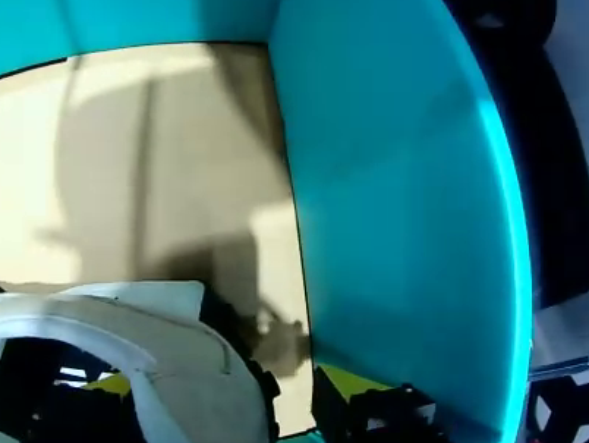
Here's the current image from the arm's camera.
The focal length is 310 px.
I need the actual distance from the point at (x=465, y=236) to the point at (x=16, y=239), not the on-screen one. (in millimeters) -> 214
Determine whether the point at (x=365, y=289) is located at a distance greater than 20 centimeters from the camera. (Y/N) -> N
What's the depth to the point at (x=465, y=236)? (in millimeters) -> 72
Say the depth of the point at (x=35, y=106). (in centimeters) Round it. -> 14
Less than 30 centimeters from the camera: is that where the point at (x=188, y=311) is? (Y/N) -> Y
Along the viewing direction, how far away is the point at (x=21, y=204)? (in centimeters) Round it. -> 13
